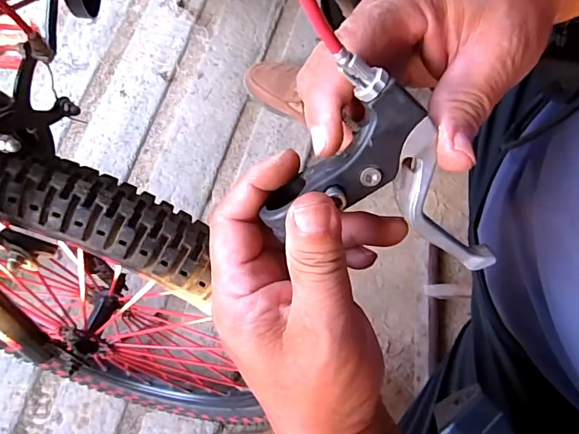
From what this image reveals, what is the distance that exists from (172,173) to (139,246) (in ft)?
1.715

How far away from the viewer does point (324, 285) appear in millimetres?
184

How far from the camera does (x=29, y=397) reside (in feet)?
2.220

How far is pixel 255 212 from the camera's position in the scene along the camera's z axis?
0.206m

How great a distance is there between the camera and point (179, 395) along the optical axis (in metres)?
0.620

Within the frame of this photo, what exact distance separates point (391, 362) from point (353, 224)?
1.897 feet

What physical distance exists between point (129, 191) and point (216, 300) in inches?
5.38

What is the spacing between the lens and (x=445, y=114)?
0.620 ft

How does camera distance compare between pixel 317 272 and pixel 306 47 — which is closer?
pixel 317 272

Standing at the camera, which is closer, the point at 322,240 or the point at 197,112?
the point at 322,240

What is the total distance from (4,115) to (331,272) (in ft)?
0.742

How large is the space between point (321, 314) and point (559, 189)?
17.8 cm

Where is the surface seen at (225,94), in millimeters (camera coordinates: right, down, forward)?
(-120, -231, 837)

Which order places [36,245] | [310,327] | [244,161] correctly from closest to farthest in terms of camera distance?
1. [310,327]
2. [36,245]
3. [244,161]

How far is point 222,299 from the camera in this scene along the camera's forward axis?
19.8 centimetres

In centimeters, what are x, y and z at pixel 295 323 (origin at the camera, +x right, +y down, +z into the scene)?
(0.2, 4.4, 18.7)

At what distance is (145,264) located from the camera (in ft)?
0.967

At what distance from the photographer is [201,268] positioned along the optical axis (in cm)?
30.5

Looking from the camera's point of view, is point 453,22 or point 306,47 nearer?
point 453,22

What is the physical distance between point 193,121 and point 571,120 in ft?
2.153

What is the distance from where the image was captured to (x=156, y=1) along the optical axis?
0.904m

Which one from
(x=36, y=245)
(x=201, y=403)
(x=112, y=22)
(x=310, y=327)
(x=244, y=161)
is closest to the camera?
(x=310, y=327)

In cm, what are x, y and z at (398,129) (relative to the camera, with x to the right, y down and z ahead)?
(4.4, -3.6, 18.4)
